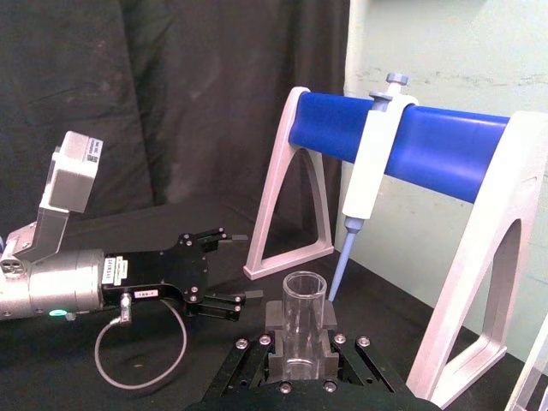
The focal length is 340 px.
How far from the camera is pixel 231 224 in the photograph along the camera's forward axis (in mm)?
683

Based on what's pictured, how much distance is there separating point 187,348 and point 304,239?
1.026 ft

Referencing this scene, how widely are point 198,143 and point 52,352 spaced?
1.599 ft

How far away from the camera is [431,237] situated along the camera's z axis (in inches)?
30.41

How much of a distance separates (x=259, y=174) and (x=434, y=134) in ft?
1.857

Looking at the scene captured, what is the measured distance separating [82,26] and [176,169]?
1.020 ft

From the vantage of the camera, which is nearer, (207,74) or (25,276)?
(25,276)

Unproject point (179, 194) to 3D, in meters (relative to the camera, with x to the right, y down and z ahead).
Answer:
(-0.217, -0.026, 0.779)

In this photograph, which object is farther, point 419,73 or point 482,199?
point 419,73

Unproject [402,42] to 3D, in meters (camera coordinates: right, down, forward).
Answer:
(0.273, -0.348, 0.711)

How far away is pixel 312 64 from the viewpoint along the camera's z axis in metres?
0.759

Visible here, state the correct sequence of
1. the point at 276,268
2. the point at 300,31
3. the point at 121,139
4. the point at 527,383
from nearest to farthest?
the point at 527,383 < the point at 276,268 < the point at 121,139 < the point at 300,31

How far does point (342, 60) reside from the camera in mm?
775

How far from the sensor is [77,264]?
0.298 m

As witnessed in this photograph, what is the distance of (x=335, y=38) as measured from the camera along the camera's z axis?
2.454 feet

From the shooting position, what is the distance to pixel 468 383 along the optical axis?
349 mm

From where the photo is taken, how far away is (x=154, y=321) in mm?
424

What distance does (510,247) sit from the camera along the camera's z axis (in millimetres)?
299

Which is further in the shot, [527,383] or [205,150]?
[205,150]

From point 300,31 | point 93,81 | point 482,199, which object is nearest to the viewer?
point 482,199

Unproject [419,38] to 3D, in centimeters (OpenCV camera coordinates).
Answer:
(29.8, -34.2, 68.0)

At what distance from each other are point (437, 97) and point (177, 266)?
2.029 ft

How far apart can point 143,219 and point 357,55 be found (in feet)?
2.042
